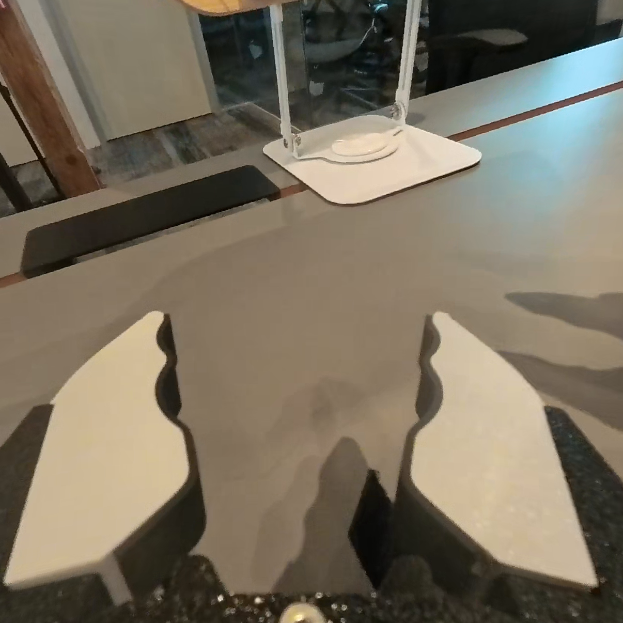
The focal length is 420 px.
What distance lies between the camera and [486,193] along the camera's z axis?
37.1cm

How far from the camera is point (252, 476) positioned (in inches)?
7.36

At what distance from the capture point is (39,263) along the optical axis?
378 millimetres

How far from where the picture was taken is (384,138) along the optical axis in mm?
482

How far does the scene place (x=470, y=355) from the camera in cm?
10.5

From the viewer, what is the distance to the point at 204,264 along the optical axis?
342mm

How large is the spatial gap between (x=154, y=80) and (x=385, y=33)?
177.1 cm

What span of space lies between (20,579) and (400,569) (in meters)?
0.053

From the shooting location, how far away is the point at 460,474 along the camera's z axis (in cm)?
7.3

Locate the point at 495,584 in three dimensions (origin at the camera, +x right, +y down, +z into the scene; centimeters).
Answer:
(2.7, 4.0, 5.9)

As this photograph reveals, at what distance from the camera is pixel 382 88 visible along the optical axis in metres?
3.196

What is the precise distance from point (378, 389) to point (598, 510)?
0.152m

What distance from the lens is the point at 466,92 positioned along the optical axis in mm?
607

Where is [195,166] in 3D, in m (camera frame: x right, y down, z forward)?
(-0.146, -0.179, 0.529)

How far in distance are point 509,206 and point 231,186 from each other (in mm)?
275

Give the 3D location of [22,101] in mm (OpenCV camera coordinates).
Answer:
(-1346, -969, 1964)
